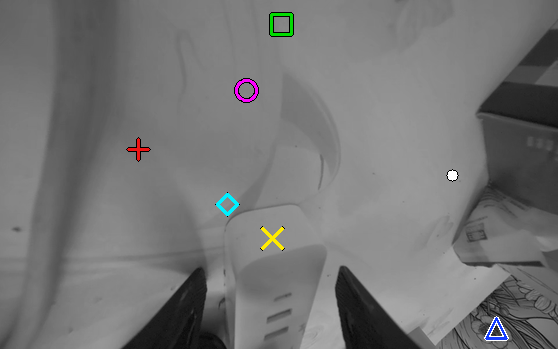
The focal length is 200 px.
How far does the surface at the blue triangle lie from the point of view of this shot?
Approx. 47.3 cm
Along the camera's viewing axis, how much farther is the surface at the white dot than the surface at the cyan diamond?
Approx. 6.4 cm
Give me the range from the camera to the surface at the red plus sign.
Approx. 6.3 cm
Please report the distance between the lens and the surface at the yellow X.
Approx. 7.6 cm
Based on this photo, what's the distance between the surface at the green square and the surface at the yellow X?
Approx. 7.1 cm
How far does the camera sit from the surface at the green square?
Approx. 6.4 cm
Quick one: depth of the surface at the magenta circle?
Approx. 6.8 cm
